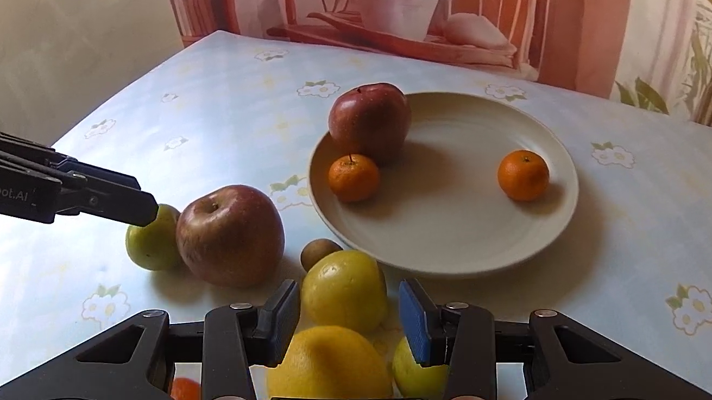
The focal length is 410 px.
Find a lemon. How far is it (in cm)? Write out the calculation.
Position in the image: (345, 291)
Endpoints: (302, 281), (388, 298)
Apparent size = sqrt((388 - 302)^2 + (298 - 281)^2) = 88 px
True size: about 4.6 cm
Depth = focal length * true size / apparent size = 410 * 4.6 / 88 = 21.4 cm
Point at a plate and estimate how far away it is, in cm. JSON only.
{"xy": [477, 248], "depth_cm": 25.2}
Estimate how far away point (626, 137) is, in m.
0.327
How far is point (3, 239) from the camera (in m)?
0.309
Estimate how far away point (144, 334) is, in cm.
7.7
